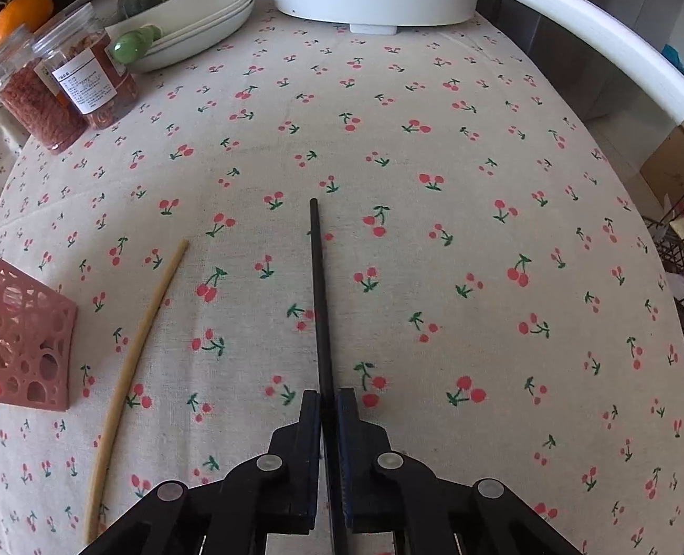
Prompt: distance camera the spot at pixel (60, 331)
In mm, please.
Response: 130

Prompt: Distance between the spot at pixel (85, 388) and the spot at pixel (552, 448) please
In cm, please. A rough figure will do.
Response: 24

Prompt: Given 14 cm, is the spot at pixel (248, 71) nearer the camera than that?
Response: No.

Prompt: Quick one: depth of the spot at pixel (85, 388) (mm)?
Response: 127

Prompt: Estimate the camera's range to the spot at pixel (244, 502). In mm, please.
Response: 58

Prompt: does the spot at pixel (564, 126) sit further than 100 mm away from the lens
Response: Yes.

